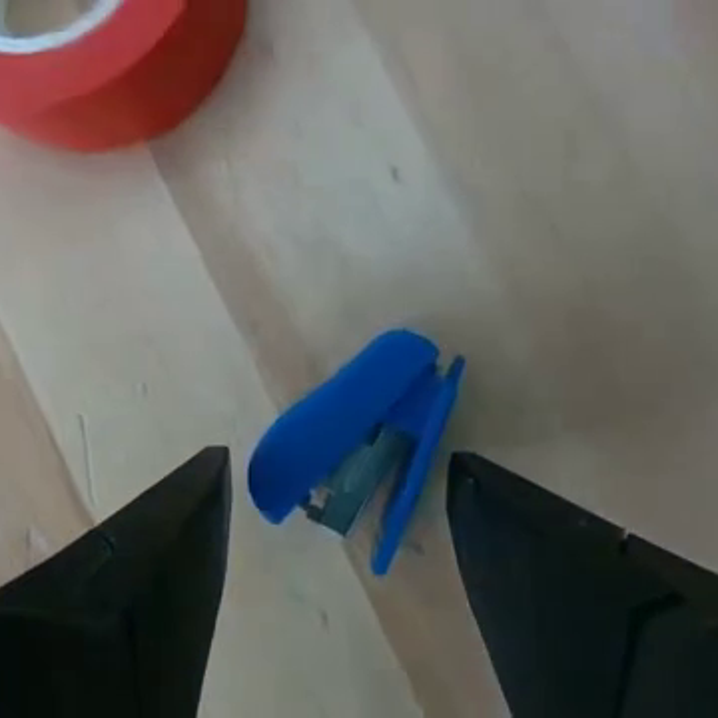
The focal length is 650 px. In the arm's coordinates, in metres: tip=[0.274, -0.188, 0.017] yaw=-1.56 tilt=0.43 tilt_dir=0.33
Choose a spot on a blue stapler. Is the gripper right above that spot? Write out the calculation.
Blue stapler: pixel (358, 435)
Going straight down, the gripper lands at: (340, 477)
Offset right in the picture ≈ 0.003 m
Offset up in the picture ≈ 0.007 m
Picture right, in the arm's axes = (cos(yaw), sin(yaw)) = (cos(-1.56), sin(-1.56)) = (0.011, -1.000)
Picture up, in the arm's axes = (-sin(yaw), cos(yaw)) = (1.000, 0.011)
Move = offset right · picture right + offset up · picture up = 0.003 · (0.011, -1.000) + 0.007 · (1.000, 0.011) = (0.007, -0.003) m
Goal = tip + move = (0.274, -0.188) + (0.007, -0.003) = (0.281, -0.191) m
Length of the move = √(0.007² + (-0.003)²) = 0.008 m
Lined up (within 0.02 m)? 0.008 < 0.02, so yes
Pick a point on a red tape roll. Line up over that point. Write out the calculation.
Red tape roll: pixel (90, 92)
Going straight down, the gripper lands at: (340, 477)
Offset right in the picture ≈ -0.037 m
Offset up in the picture ≈ 0.061 m
Picture right, in the arm's axes = (cos(yaw), sin(yaw)) = (cos(-1.56), sin(-1.56)) = (0.011, -1.000)
Picture up, in the arm's axes = (-sin(yaw), cos(yaw)) = (1.000, 0.011)
Move = offset right · picture right + offset up · picture up = -0.037 · (0.011, -1.000) + 0.061 · (1.000, 0.011) = (0.061, 0.038) m
Goal = tip + move = (0.274, -0.188) + (0.061, 0.038) = (0.335, -0.150) m
Length of the move = √(0.061² + 0.038²) = 0.072 m
Lined up before the move (within 0.02 m)? 0.072 ≥ 0.02, so no
